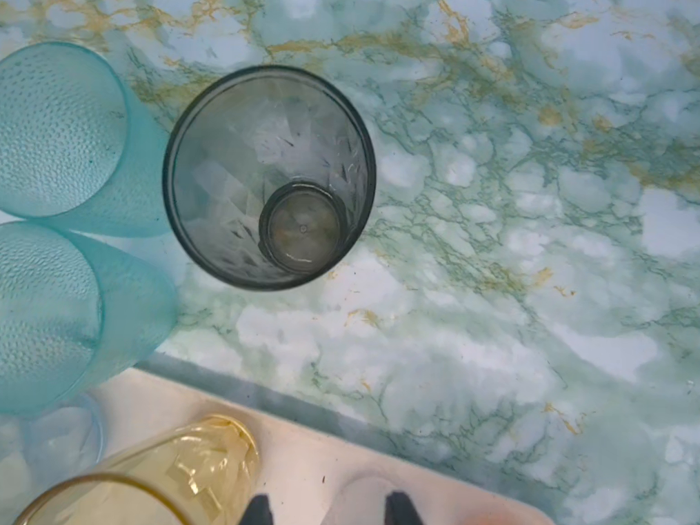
Prompt: When adding a border on one side to centre the tall translucent blue plastic tumbler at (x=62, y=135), which side gets the border, left or right?
A: left
B: right
Response: A

Prompt: Relative to the gripper in the camera image, which side does the tall translucent blue plastic tumbler leave unoccupied, left or right?
A: left
B: right
Response: B

